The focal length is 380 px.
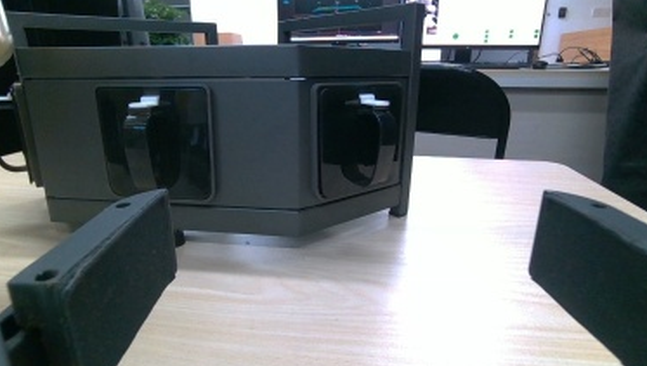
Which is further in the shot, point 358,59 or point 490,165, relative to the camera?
point 490,165

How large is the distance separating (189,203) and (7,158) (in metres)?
0.583

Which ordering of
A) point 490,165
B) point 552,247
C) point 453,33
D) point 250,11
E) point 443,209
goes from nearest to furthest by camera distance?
point 552,247 < point 443,209 < point 490,165 < point 453,33 < point 250,11

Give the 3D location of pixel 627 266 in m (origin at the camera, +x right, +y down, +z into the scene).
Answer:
(0.057, 0.016, 0.071)

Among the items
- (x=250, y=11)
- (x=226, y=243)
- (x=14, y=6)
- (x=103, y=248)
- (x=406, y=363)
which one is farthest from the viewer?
(x=250, y=11)

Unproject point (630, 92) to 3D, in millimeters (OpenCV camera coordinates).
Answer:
(968, -285, 1195)

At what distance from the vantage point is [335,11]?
74.29 inches

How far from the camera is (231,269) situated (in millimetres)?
291

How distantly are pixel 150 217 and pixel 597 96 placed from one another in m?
1.837

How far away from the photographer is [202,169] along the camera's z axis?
0.976 feet

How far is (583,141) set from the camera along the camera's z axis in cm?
155.2

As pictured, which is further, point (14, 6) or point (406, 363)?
point (14, 6)

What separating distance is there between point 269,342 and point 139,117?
0.184m

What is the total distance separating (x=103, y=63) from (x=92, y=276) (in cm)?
28.7

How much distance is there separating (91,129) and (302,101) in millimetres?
184

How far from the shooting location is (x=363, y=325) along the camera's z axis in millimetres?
226

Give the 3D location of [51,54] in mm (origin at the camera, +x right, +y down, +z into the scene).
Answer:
(-219, -103, 297)

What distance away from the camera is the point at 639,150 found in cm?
120.2

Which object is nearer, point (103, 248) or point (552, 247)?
point (103, 248)

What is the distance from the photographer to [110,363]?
6.7 centimetres

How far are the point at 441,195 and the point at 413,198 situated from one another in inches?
1.60

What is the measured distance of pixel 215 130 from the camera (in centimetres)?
29.2

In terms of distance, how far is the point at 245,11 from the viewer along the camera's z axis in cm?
361.9
